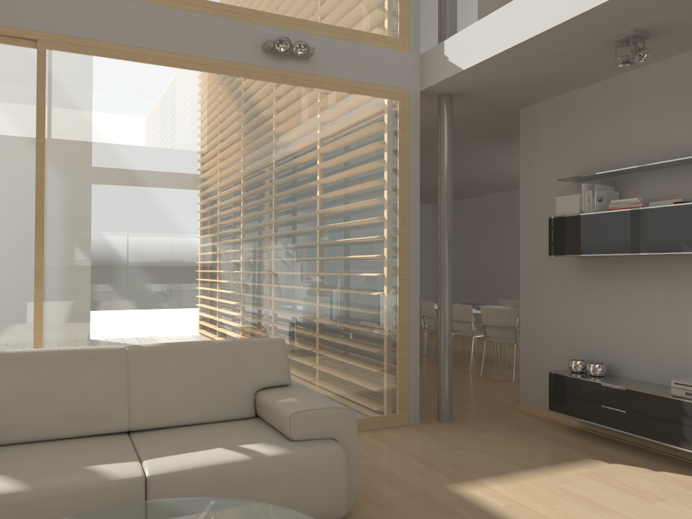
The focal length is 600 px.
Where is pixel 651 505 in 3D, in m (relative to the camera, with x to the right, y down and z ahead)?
(1.63, 1.31, 3.19)

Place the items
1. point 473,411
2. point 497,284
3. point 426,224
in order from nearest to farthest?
point 473,411 → point 497,284 → point 426,224

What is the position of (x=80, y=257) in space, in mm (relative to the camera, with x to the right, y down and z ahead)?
(-1670, -15, 3763)

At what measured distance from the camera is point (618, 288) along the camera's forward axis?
175 inches

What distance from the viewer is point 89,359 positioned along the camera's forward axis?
302cm

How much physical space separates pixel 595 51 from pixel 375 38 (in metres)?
1.64

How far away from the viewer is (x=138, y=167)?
12.9 ft

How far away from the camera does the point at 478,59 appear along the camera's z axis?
166 inches

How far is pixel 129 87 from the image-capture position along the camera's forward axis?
391 cm

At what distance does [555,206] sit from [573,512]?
2.67 meters

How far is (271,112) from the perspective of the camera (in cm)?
433

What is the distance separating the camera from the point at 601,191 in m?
4.36

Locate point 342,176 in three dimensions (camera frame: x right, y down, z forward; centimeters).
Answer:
(-3, -63, 457)

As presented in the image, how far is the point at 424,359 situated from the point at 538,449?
4088 mm

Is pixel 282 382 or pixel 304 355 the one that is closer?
pixel 282 382

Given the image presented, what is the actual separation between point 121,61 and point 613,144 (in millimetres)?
3541

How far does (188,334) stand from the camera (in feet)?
13.3

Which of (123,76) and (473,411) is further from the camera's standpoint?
(473,411)

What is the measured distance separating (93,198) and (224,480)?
212 cm

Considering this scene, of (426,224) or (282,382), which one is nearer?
(282,382)

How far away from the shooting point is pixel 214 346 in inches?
131

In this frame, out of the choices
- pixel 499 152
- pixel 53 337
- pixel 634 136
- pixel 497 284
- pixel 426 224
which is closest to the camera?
pixel 53 337

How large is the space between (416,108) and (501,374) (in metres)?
3.69
